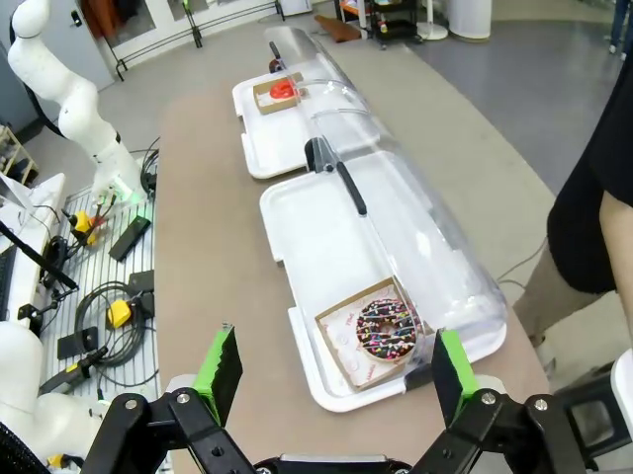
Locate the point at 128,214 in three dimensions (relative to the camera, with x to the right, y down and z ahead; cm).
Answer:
(-59.0, -9.3, 101.3)

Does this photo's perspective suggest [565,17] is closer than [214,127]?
No

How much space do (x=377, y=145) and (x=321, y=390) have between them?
37.7 centimetres

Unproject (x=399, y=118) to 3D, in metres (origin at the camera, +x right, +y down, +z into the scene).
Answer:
(0.534, -0.827, 2.206)

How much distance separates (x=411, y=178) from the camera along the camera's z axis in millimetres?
491

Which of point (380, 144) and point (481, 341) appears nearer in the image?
point (481, 341)

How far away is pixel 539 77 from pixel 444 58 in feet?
2.69

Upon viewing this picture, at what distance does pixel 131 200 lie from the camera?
102.4cm

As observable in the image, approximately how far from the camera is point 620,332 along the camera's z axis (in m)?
1.21

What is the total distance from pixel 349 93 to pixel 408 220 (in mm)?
365

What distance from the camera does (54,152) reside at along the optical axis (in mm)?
3058

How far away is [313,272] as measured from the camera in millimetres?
614

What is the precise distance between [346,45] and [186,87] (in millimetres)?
1515

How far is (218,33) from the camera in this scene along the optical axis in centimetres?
368.8

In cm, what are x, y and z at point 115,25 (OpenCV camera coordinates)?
(-239.5, -260.4, 320.5)

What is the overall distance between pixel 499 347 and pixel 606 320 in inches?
53.14

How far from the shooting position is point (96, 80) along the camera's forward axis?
347.1 cm

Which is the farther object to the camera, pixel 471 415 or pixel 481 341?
pixel 481 341

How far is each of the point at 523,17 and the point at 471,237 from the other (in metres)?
3.34

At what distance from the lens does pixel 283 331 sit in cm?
56.9

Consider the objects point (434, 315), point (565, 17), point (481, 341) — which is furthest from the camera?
point (565, 17)

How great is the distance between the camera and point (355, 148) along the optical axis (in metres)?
0.54

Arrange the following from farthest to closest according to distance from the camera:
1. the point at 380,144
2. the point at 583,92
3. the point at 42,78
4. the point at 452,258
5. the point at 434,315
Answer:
the point at 583,92
the point at 42,78
the point at 380,144
the point at 452,258
the point at 434,315
